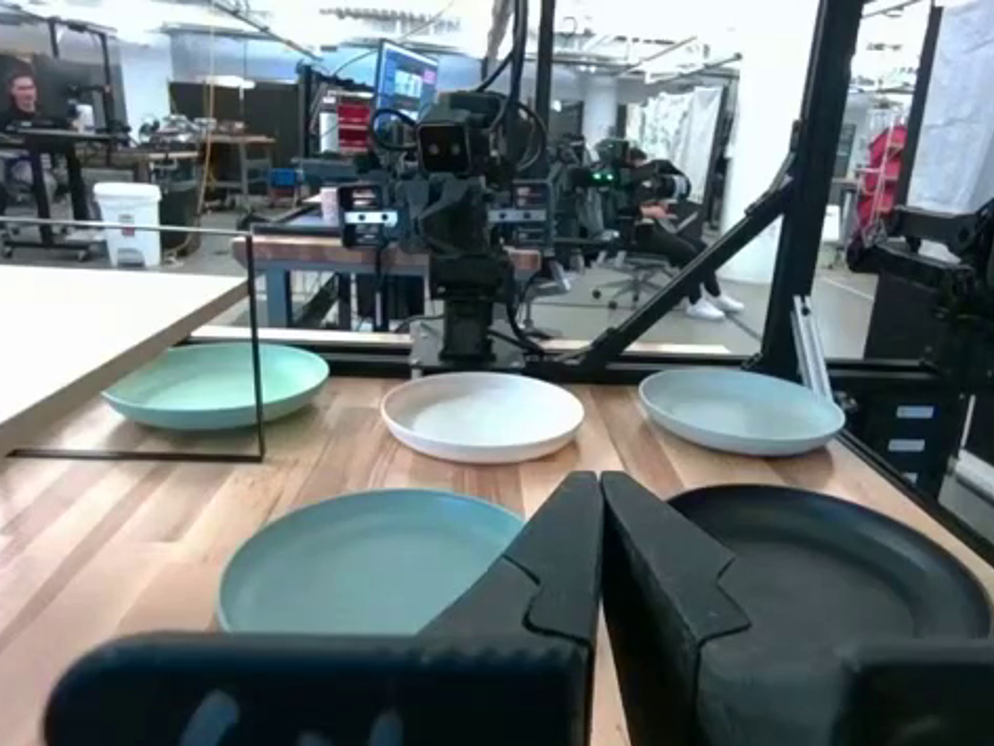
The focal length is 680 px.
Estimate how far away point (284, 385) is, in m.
0.65
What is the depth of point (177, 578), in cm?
39.7
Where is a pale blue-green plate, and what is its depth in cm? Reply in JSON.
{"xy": [190, 391], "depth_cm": 65.4}
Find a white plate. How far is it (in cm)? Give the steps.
Pixel: (488, 419)
Edge pixels: (383, 418), (583, 418)
Size in pixels = 583 - 383 = 200 px
Physical size ≈ 18.3 cm
Depth = focal length × physical size / size in pixels = 680 × 18.3 / 200 = 62.2 cm
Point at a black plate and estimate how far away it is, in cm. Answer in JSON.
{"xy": [839, 578], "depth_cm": 43.0}
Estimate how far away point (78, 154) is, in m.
4.14
